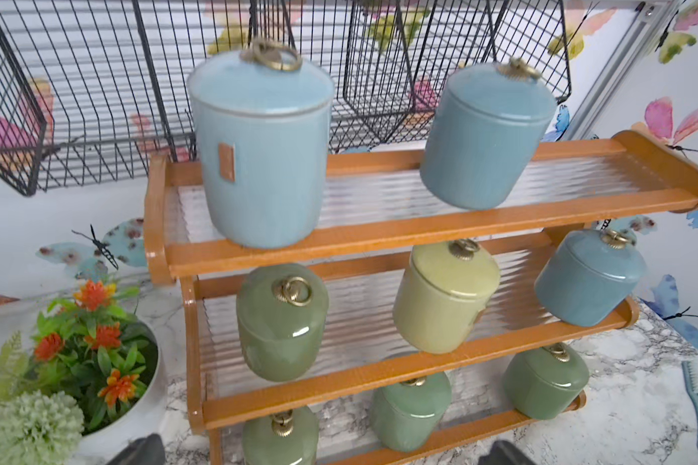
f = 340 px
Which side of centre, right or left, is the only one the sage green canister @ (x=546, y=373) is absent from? Left
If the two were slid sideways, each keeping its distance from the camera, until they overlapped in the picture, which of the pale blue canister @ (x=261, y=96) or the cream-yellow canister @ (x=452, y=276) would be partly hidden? The cream-yellow canister
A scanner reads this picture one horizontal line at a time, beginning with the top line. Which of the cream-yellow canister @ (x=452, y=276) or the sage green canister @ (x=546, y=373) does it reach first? The cream-yellow canister
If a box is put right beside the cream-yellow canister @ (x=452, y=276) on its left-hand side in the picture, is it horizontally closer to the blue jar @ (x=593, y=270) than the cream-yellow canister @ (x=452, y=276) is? No
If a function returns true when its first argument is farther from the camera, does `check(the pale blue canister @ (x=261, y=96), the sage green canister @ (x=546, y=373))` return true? No
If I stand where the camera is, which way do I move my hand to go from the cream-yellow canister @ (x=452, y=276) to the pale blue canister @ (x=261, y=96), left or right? Left
